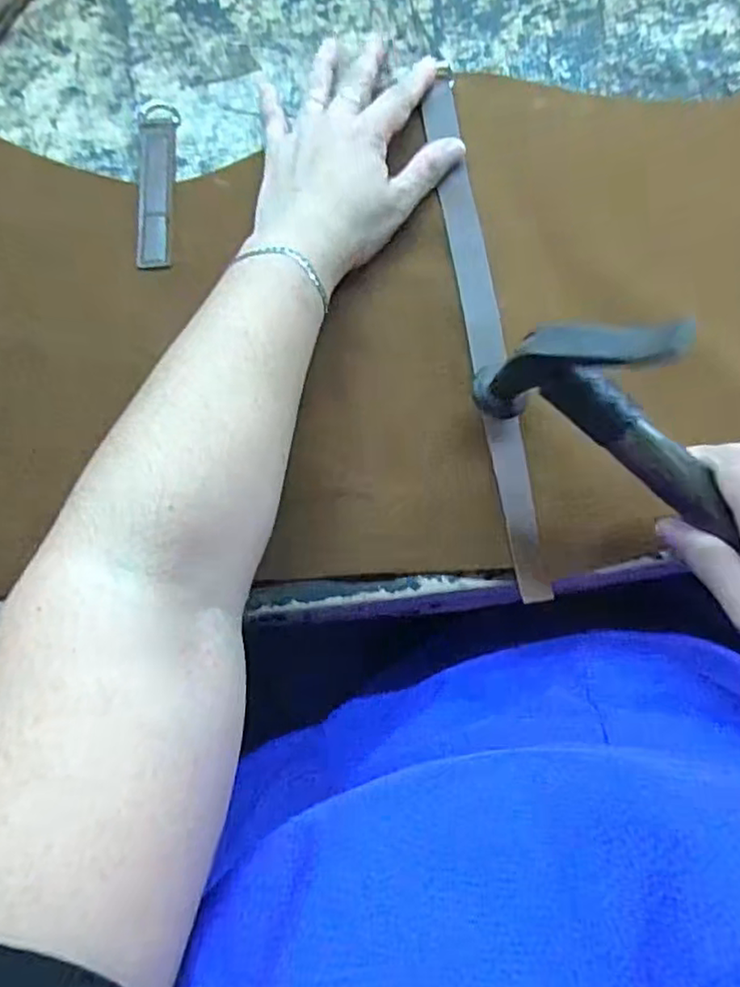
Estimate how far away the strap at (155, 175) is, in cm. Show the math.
Edge pixels: (158, 101), (157, 269)
Actual size ~ 10.2 cm
Size in pixels = sqrt((158 - 157)**2 + (269 - 101)**2) = 168 px
Focal length ~ 650 px
Depth = focal length * actual size / size in pixels = 650 * 10.2 / 168 = 39.5 cm
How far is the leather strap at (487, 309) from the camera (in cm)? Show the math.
Edge pixels: (436, 86), (537, 603)
Actual size ~ 29.9 cm
Size in pixels = sqrt((537 - 436)**2 + (603 - 86)**2) = 527 px
Depth = focal length * actual size / size in pixels = 650 * 29.9 / 527 = 36.9 cm
